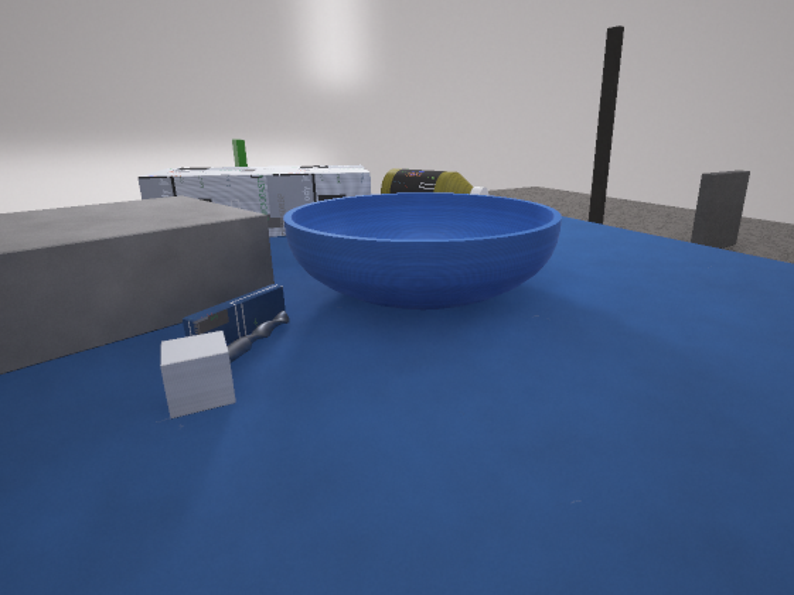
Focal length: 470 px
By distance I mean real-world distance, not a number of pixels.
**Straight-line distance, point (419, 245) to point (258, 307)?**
Approximately 4.4 in

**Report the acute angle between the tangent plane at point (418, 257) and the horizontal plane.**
Approximately 85 deg

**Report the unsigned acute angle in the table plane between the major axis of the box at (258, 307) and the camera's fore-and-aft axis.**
Approximately 32 deg

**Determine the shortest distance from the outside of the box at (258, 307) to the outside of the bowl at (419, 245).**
Approximately 0.7 in

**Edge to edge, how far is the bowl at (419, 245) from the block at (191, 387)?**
Approximately 2.7 in

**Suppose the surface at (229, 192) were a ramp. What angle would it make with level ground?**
Approximately 90 deg

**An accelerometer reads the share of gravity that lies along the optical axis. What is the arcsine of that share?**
Approximately 20 deg

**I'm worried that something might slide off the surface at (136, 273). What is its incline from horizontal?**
Approximately 90 deg

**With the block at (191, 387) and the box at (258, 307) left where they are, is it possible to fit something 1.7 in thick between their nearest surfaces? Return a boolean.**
False

